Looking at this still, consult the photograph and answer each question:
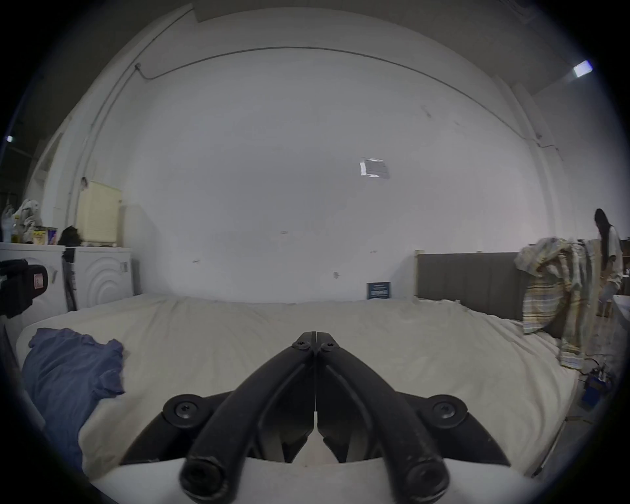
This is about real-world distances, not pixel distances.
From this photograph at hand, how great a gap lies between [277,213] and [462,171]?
6.038 ft

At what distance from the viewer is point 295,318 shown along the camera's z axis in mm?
833

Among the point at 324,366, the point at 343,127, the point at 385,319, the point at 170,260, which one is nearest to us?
the point at 324,366

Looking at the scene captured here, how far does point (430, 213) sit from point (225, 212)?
157.2cm

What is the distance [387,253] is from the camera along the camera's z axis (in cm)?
126.6

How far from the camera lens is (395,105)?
1331mm

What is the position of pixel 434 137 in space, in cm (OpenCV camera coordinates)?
(118.3, -112.6, 136.2)

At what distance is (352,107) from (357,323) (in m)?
1.66

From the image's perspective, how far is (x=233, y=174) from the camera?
117.0cm

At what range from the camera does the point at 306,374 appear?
78 millimetres

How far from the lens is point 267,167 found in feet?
3.92

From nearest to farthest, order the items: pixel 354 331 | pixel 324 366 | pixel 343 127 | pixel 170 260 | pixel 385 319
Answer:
pixel 324 366, pixel 354 331, pixel 385 319, pixel 170 260, pixel 343 127

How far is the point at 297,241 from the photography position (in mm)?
1210

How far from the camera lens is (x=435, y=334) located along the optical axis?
0.54 metres

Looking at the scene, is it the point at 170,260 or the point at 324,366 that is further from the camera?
the point at 170,260

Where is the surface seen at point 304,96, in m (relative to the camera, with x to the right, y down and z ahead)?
(-0.085, -1.330, 1.235)

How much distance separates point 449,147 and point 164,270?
279.4cm

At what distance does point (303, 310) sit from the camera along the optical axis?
3.159 ft

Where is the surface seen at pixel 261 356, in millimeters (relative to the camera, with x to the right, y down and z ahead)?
(-157, 303, 474)

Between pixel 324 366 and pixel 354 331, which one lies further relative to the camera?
pixel 354 331

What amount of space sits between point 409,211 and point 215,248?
1.44 meters

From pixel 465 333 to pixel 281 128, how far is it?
1639mm

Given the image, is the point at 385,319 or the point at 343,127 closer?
the point at 385,319
